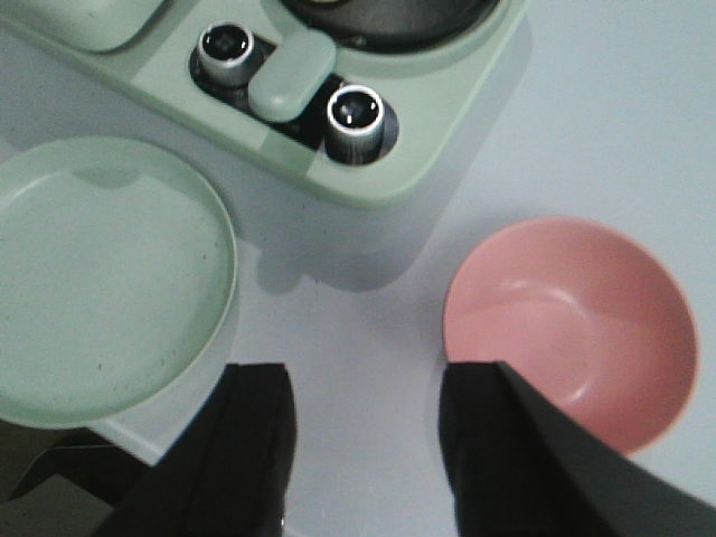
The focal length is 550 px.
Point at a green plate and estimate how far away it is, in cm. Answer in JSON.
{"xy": [118, 243], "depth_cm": 35.8}
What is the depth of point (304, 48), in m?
0.296
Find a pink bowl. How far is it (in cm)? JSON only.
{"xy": [557, 297], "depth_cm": 34.7}
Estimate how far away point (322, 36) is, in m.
0.304
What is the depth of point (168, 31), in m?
0.342
